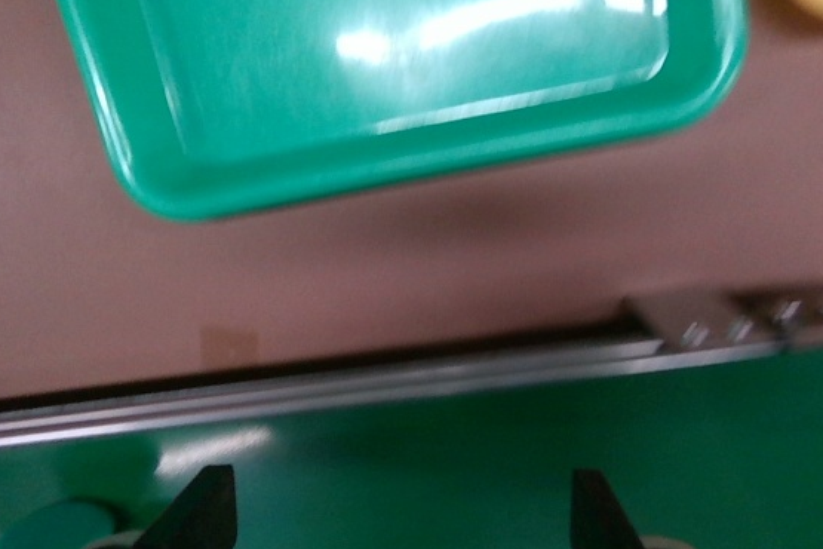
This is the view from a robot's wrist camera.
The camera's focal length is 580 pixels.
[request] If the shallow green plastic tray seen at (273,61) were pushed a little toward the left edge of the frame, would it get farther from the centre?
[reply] yes
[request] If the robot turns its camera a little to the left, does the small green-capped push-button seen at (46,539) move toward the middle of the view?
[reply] yes
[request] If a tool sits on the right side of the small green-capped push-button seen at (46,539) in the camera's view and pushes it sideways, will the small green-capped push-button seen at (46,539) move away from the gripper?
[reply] yes
